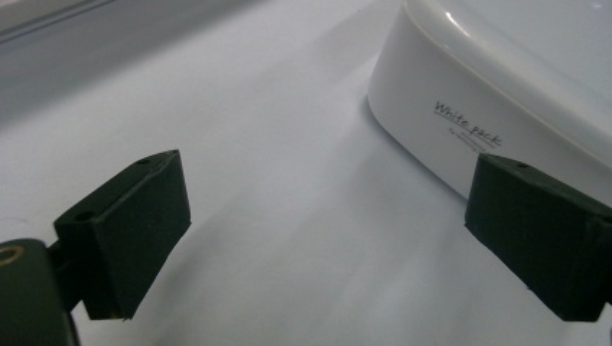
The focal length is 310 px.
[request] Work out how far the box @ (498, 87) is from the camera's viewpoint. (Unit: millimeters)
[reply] Maybe 95 millimeters.
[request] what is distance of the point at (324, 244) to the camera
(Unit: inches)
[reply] Depth: 4.8 inches.
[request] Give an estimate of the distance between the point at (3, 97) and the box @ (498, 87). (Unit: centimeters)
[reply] Roughly 18.9 centimeters.
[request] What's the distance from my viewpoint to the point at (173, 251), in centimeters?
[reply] Depth: 11.2 centimeters.
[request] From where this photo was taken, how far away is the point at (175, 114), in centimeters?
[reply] It's 14.0 centimeters away.
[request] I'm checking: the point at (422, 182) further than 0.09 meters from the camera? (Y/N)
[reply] Y
